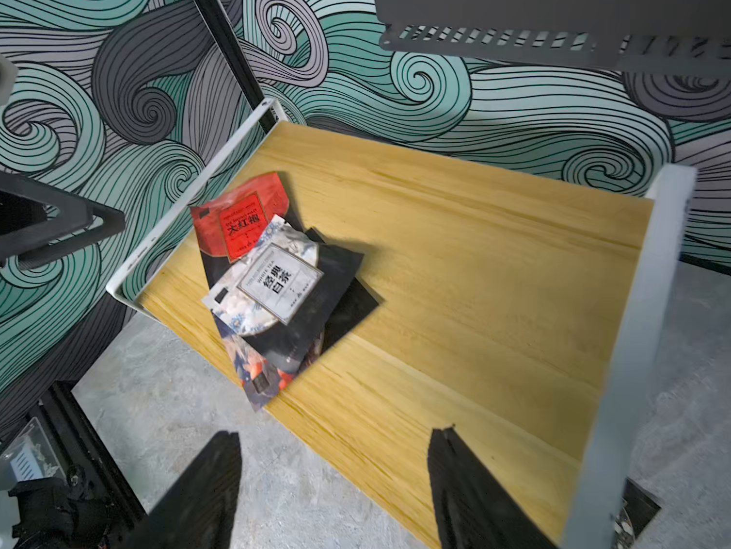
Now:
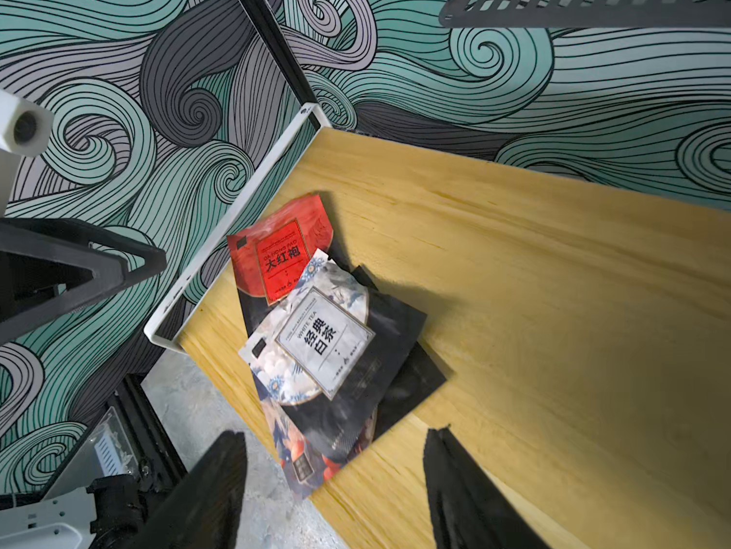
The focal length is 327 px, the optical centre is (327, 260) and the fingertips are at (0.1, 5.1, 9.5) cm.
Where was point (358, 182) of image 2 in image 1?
[310, 164]
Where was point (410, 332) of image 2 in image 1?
[351, 269]
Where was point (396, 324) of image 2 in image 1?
[340, 264]
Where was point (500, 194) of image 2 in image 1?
[422, 173]
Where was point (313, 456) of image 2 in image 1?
[270, 372]
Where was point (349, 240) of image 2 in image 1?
[302, 208]
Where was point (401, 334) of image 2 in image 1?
[344, 271]
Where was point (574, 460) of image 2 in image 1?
[467, 348]
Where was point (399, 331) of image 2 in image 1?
[343, 270]
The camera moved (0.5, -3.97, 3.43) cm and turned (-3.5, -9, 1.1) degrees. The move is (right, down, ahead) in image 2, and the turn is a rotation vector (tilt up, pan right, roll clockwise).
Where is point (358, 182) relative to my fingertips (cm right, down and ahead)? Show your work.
Same point in image 1: (310, 164)
Lens distortion: small
With the camera's turn undone = (310, 164) rotated by (3.5, 9, -1.1) degrees = (360, 141)
Parallax in y = 141 − 182 = -41 px
Pixels from centre = 141 − 260 = -119 px
Depth = (focal length × move down − pixels from centre × move ahead) / parallax = (327 × (-3.97) − (-119) × 3.43) / (-41) = (-1298.19 − (-408.17)) / (-41) = -890.02 / (-41) = 21.7 cm
Right of the camera ≈ 2.0 cm
Down from the camera ≈ -4.8 cm
Offset = (right, down, depth) − fingertips = (2.0, -4.8, 21.7) − (0.1, 5.1, 9.5) = (1.9, -9.9, 12.2) cm
Between the fingers? no
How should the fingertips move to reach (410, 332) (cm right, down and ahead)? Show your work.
Same point in image 1: (351, 269)
Lens distortion: small
With the camera's turn undone = (351, 269) rotated by (3.5, 9, -1.1) degrees = (404, 248)
Parallax in y = 248 − 332 = -84 px
Pixels from centre = 248 − 260 = -12 px
Depth = (focal length × move down − pixels from centre × move ahead) / parallax = (327 × (-3.97) − (-12) × 3.43) / (-84) = (-1298.19 − (-41.16)) / (-84) = -1257.03 / (-84) = 15.0 cm
Right of the camera ≈ 3.8 cm
Down from the camera ≈ 3.1 cm
Offset = (right, down, depth) − fingertips = (3.8, 3.1, 15.0) − (0.1, 5.1, 9.5) = (3.7, -2.0, 5.5) cm
Between the fingers? no
